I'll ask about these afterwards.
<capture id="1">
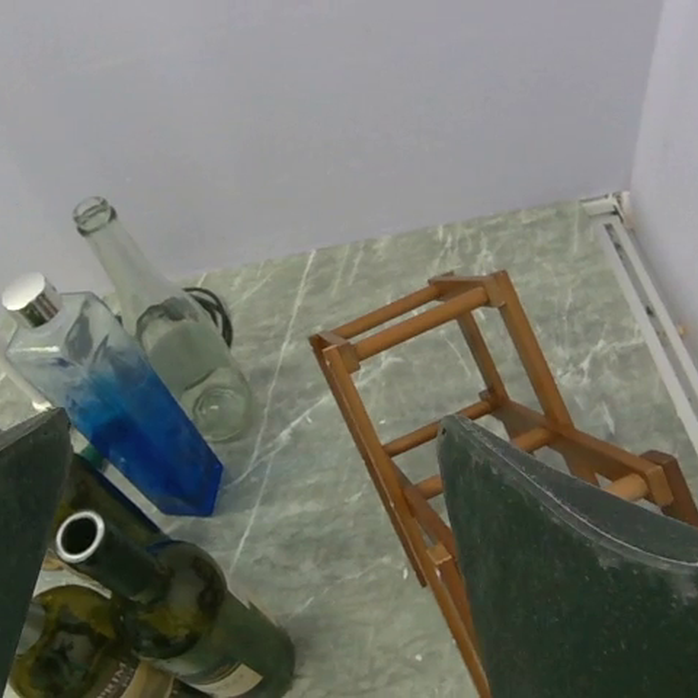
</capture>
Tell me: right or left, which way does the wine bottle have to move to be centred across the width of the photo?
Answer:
right
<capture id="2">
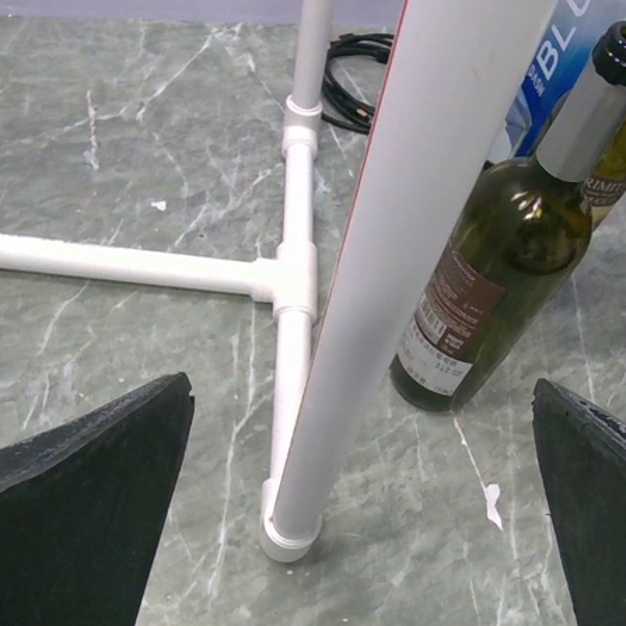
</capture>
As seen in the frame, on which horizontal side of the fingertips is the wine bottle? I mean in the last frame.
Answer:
right
